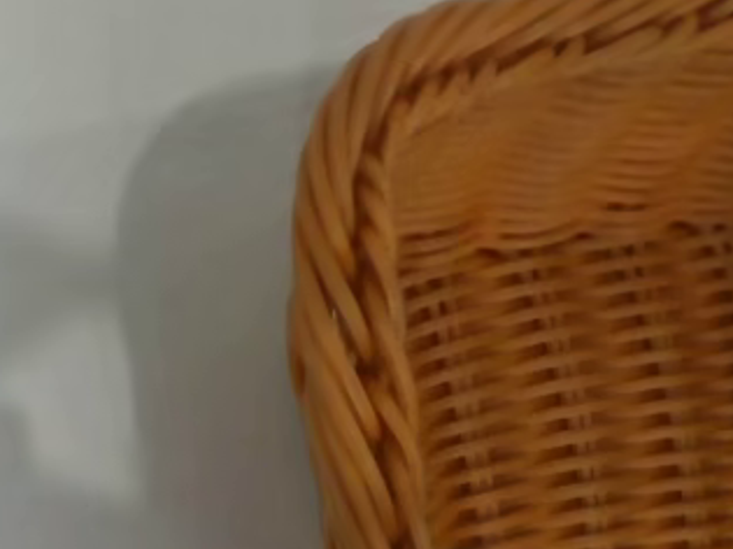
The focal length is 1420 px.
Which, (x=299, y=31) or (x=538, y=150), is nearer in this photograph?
(x=538, y=150)

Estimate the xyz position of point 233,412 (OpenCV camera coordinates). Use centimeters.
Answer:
(-2.8, 3.0, 30.2)

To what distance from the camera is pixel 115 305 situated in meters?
0.29

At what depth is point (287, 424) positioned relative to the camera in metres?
0.31

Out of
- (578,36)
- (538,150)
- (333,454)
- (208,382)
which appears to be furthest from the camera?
(208,382)

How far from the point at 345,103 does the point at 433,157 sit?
0.166 ft

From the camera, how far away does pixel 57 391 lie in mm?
290

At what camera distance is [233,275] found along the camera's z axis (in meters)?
0.30

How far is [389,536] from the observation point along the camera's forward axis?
0.21 m

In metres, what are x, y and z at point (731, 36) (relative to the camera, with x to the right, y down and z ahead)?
(0.061, -0.040, 0.248)

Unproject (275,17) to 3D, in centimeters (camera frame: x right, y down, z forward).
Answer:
(-2.0, -5.6, 31.4)

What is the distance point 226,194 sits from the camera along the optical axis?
1.004 feet

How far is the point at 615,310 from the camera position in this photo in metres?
0.32

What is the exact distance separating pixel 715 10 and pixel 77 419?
145 millimetres

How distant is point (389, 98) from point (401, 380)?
42 mm

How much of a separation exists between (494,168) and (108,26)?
3.44 inches

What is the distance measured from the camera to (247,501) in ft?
0.99

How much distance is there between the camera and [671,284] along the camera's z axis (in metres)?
0.33

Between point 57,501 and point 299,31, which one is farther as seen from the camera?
point 299,31

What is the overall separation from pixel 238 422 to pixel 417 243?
2.12 inches

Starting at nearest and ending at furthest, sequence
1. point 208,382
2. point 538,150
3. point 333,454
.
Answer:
point 333,454 → point 538,150 → point 208,382

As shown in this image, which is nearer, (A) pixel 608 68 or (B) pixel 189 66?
(A) pixel 608 68
